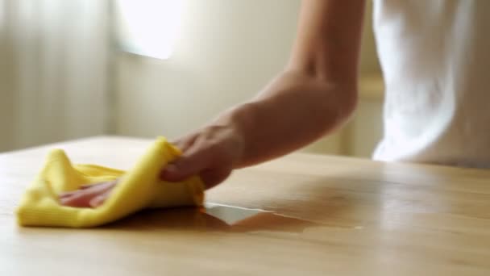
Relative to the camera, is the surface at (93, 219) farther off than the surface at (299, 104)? nope
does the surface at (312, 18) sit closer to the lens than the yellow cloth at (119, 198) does nope
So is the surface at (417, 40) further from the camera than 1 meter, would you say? yep
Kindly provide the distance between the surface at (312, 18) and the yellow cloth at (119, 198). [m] 0.50 meters or so.
